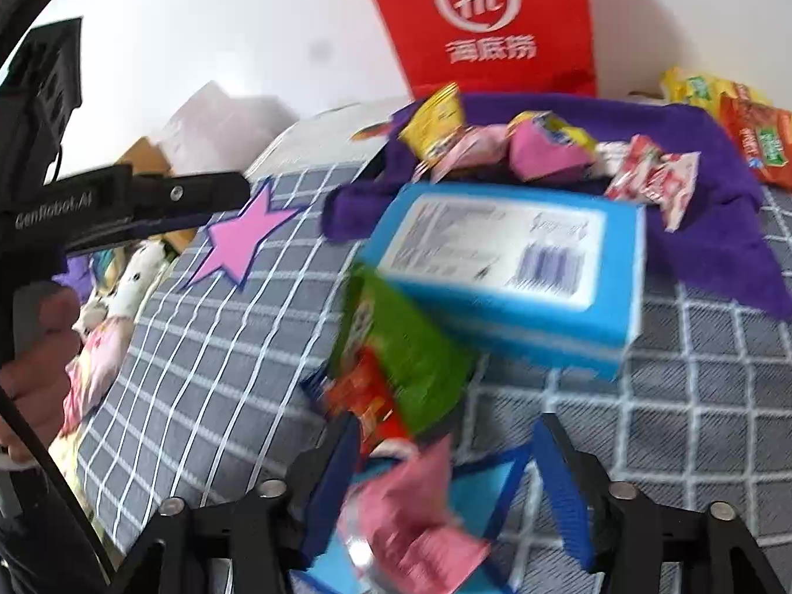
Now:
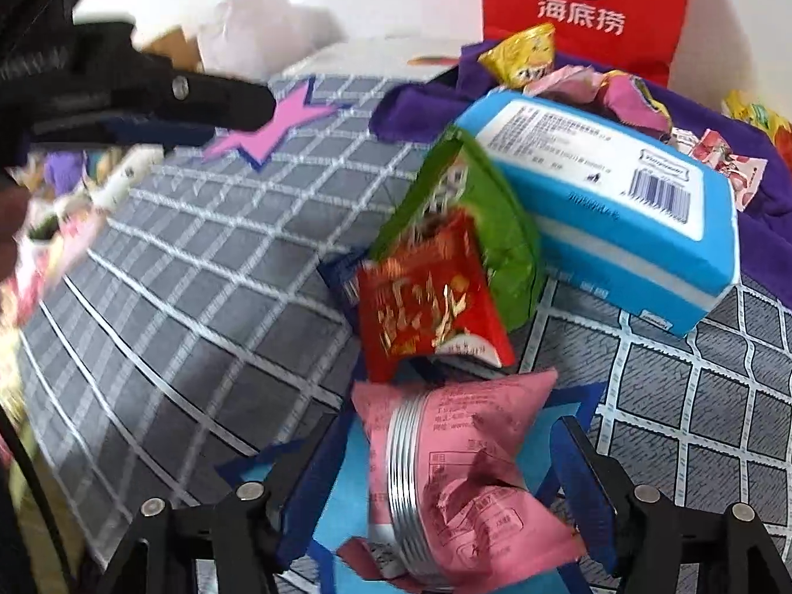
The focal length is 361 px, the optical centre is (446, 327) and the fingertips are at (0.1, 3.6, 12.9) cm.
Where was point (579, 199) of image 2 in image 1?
[469, 300]
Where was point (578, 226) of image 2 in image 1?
[481, 317]
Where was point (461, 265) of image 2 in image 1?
[376, 389]
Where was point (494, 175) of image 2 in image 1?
[393, 302]
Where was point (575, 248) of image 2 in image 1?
[487, 334]
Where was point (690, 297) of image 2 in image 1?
[601, 351]
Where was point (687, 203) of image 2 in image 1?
[578, 269]
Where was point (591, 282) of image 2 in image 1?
[513, 354]
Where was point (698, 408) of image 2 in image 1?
[632, 445]
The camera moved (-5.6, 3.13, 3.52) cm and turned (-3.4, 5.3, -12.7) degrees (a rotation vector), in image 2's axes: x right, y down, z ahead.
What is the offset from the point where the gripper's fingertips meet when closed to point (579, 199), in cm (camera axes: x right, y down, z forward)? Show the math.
Same point in image 1: (469, 300)
Lens distortion: too large to triangulate
Estimated depth ~ 13.6 cm
Right of the camera ~ 5.5 cm
Down from the camera ~ -5.3 cm
From the fingertips = (right, down, depth) - fingertips = (5.5, -5.3, 13.6) - (0.1, 3.6, 12.9) = (5.4, -8.9, 0.7) cm
Is that point where the fingertips would close? no
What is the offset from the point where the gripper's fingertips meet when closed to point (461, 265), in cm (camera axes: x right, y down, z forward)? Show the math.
Same point in image 1: (376, 389)
Lens distortion: small
With the camera's turn undone = (376, 389) rotated by (3.4, -5.3, 12.7) degrees = (332, 348)
Shift in x = 332 - 461 = -129 px
Pixels from centre = 332 - 446 = -114 px
Depth = (focal length * move right - pixels from centre * move ahead) / shift = (361 * (-5.6) - (-114) * 3.52) / (-129) = (-2021.6 - (-401.28)) / (-129) = -1620.32 / (-129) = 12.6 cm
Right of the camera = (x - centre x) * depth / focal length = (461 - 446) * 12.6 / 361 = 0.5 cm
Down from the camera = (y - centre y) * depth / focal length = (265 - 327) * 12.6 / 361 = -2.2 cm
From the fingertips = (right, down, depth) - fingertips = (0.5, -2.2, 12.6) - (0.1, 3.6, 12.9) = (0.4, -5.8, -0.3) cm
Is that point where the fingertips would close? no
